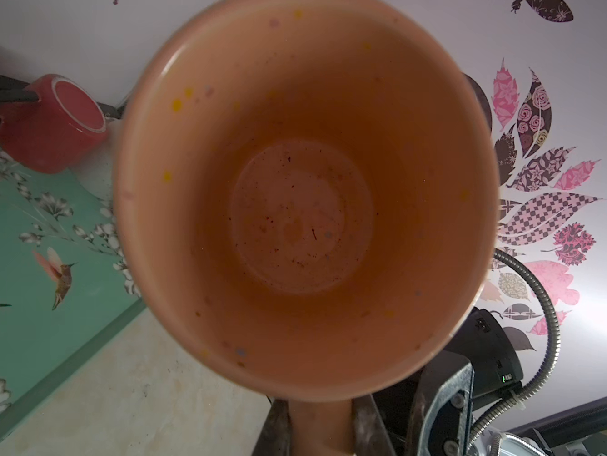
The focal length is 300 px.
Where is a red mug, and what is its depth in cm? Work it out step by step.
Pixel: (47, 122)
Opposite edges: (8, 153), (69, 80)
Span in pixels = sqrt((69 - 8)**2 + (153 - 80)**2) = 95 px
Real span ~ 10.8 cm
Depth = focal length * real span / span in pixels = 300 * 10.8 / 95 = 34.1 cm
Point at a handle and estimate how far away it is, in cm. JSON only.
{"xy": [8, 96], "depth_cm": 33.1}
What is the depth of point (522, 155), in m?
0.635
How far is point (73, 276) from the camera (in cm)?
37.6
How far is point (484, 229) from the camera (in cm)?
7.4
